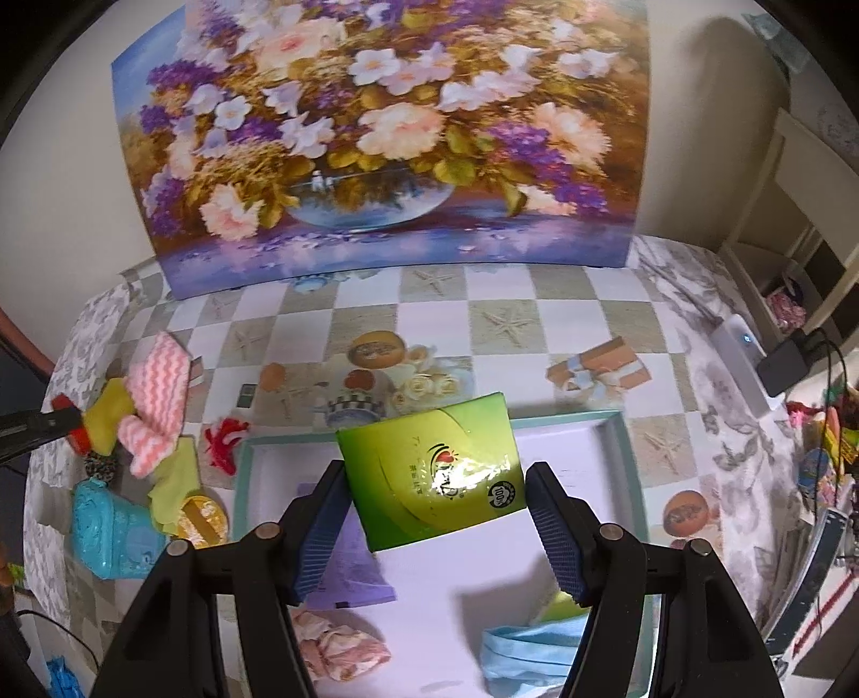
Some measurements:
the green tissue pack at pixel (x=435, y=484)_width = 5.9 cm
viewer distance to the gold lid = 20.5 cm
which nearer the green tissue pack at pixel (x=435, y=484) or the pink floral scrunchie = the green tissue pack
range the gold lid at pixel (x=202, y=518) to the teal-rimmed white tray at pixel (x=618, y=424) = 34.3 cm
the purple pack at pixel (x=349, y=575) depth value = 17.1 cm
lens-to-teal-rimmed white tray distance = 21.9 cm
